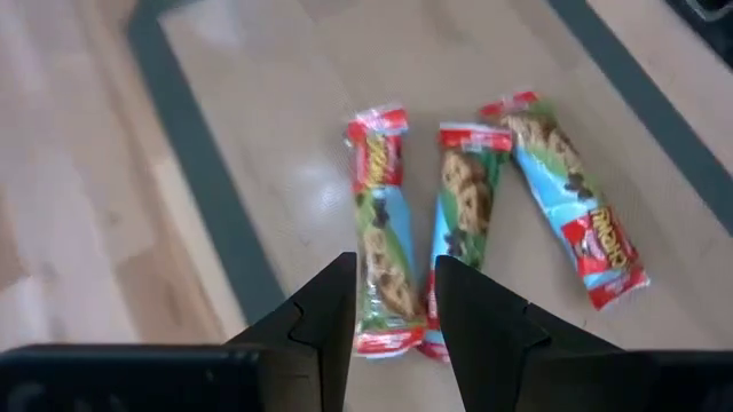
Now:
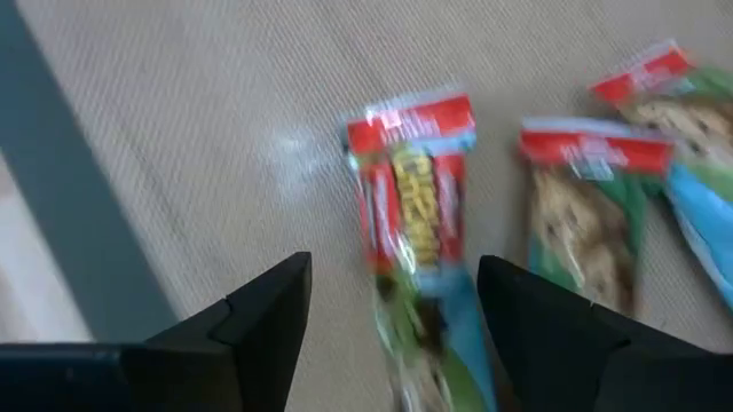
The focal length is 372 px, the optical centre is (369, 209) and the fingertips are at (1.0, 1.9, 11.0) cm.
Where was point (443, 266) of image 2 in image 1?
[387, 185]
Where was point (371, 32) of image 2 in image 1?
[357, 70]
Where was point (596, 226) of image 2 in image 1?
[469, 174]
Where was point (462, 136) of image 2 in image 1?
[400, 128]
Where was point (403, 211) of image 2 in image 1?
[370, 161]
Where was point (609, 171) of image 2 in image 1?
[480, 148]
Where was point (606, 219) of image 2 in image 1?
[475, 171]
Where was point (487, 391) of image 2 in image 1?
[407, 249]
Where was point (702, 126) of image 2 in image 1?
[529, 128]
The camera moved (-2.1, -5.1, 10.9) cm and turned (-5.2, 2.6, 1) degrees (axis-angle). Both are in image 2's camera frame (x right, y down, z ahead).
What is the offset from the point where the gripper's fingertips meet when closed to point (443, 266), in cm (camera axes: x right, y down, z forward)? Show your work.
Match in image 1: (387, 185)
Lens distortion: small
Without the rotation = (387, 185) rotated by (5.2, -2.6, -1) degrees = (369, 151)
Shift in y = 151 - 266 = -115 px
Pixels from centre = 151 - 209 = -58 px
Depth = (focal length * move down - pixels from centre * move ahead) / shift = (372 * (-5.1) - (-58) * 10.9) / (-115) = (-1897.2 - (-632.2)) / (-115) = -1265 / (-115) = 11.0 cm
Right of the camera = (x - centre x) * depth / focal length = (443 - 369) * 11.0 / 372 = 2.2 cm
Down from the camera = (y - centre y) * depth / focal length = (266 - 209) * 11.0 / 372 = 1.7 cm
Offset = (right, down, depth) - fingertips = (2.2, 1.7, 11.0) - (1.0, 1.9, 11.0) = (1.2, -0.2, 0.0) cm
Would the fingertips close on that exact spot? yes
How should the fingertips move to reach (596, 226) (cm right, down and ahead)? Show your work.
Match in image 1: (469, 174)
Lens distortion: small
Without the rotation = (469, 174) rotated by (5.2, -2.6, -1) degrees = (451, 139)
Shift in x = 451 - 596 = -145 px
Pixels from centre = 451 - 369 = 82 px
Depth = (focal length * move right - pixels from centre * move ahead) / shift = (372 * (-2.1) - 82 * 10.9) / (-145) = (-781.2 - 893.8) / (-145) = -1675 / (-145) = 11.6 cm
Right of the camera = (x - centre x) * depth / focal length = (596 - 369) * 11.6 / 372 = 7.1 cm
Down from the camera = (y - centre y) * depth / focal length = (226 - 209) * 11.6 / 372 = 0.5 cm
Offset = (right, down, depth) - fingertips = (7.1, 0.5, 11.6) - (1.0, 1.9, 11.0) = (6.1, -1.4, 0.6) cm
Would the fingertips close on that exact spot? no
